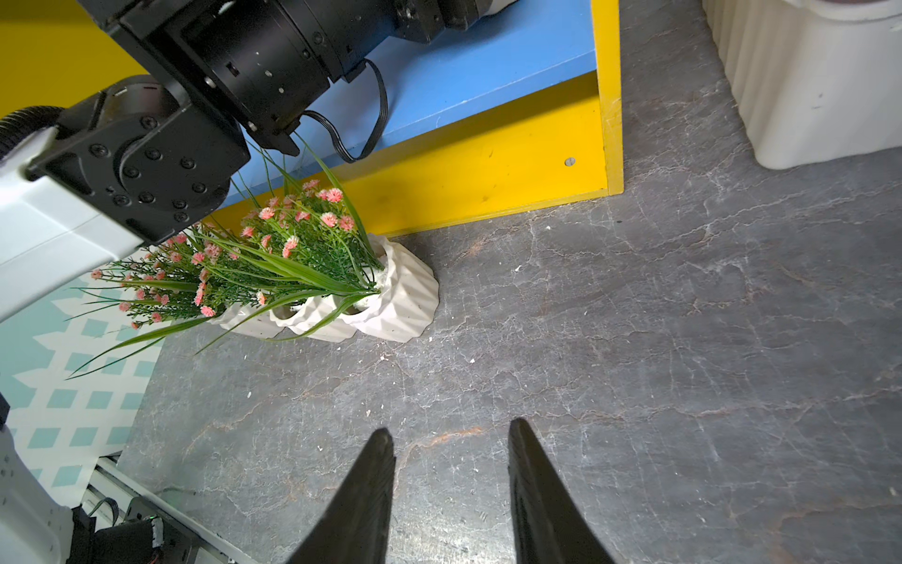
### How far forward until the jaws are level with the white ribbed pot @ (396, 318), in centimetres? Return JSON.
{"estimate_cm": 18.6}

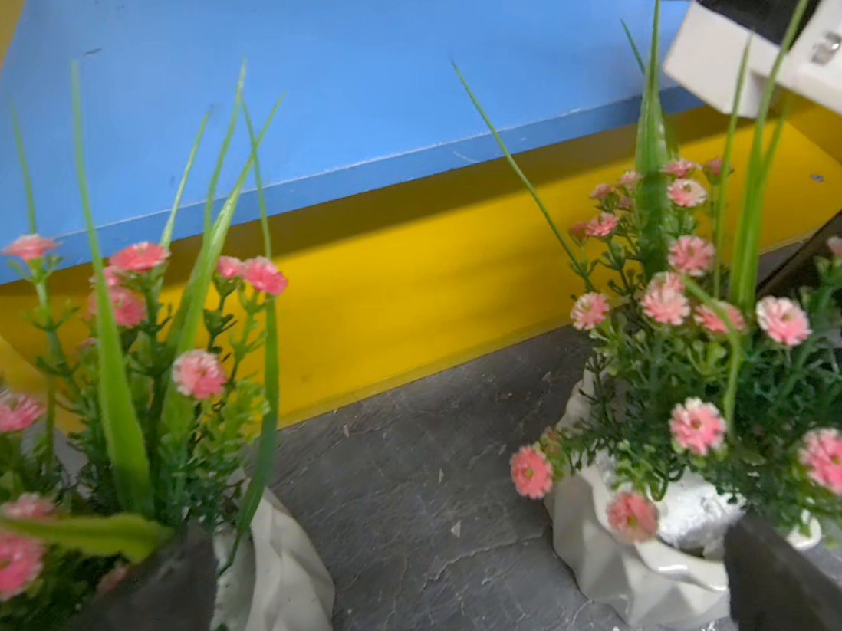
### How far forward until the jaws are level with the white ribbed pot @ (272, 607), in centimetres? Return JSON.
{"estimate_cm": 2.9}

